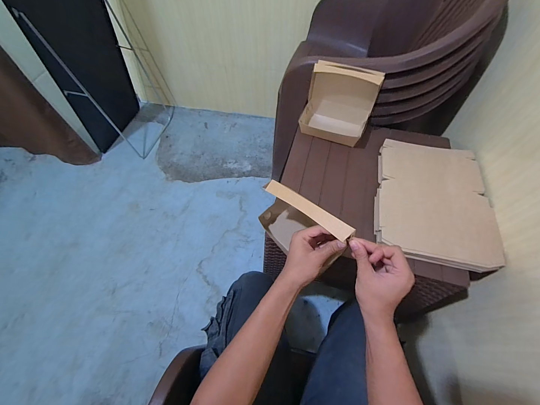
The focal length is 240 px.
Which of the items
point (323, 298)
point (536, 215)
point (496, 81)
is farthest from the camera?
point (323, 298)

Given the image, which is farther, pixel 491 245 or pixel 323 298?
pixel 323 298

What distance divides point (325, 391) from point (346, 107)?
0.720 metres

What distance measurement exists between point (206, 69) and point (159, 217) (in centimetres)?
94.3

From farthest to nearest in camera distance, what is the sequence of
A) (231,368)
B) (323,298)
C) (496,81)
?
(323,298) → (496,81) → (231,368)

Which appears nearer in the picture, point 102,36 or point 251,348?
point 251,348

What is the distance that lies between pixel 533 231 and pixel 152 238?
1.322m

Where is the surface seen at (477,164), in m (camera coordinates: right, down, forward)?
(0.553, -0.102, 0.640)

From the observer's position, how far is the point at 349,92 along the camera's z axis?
26.81 inches

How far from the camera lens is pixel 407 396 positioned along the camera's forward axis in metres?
0.332

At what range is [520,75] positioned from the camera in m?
0.567

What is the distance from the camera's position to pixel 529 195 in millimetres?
487

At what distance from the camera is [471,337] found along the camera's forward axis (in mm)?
554

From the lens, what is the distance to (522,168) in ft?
1.674

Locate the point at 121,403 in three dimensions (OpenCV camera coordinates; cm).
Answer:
(-55.4, 75.1, 89.8)

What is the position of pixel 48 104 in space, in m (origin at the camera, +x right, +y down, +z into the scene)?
(-1.075, -0.477, 1.170)

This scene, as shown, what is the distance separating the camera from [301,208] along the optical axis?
1.439 feet

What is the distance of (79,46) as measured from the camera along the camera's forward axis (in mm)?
1129

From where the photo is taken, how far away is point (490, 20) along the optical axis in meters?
0.571

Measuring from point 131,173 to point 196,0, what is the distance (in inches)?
38.71

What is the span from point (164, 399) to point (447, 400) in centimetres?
65.1

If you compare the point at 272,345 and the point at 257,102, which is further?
the point at 257,102

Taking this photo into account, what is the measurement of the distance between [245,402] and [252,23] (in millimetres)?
1484
